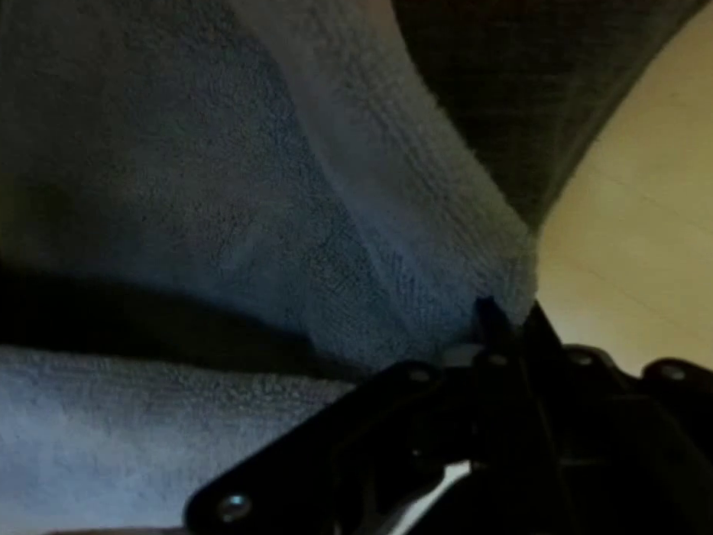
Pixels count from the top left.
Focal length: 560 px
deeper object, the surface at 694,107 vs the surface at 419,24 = surface at 694,107
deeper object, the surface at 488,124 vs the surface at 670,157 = surface at 670,157
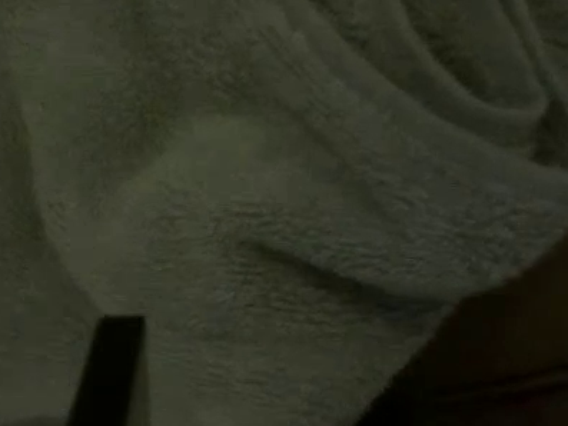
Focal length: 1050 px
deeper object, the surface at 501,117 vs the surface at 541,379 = surface at 541,379
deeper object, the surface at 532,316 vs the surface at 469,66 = surface at 532,316
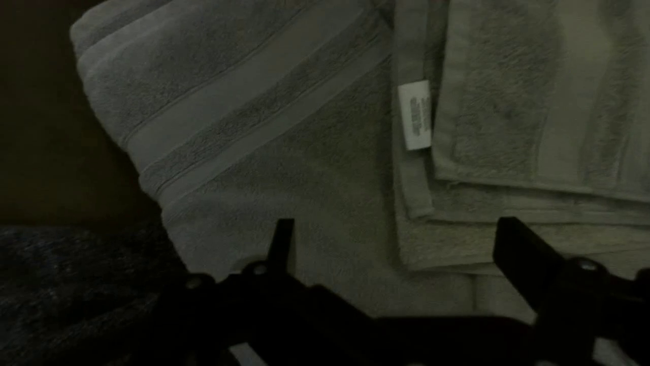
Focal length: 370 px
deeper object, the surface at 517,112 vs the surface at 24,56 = surface at 24,56
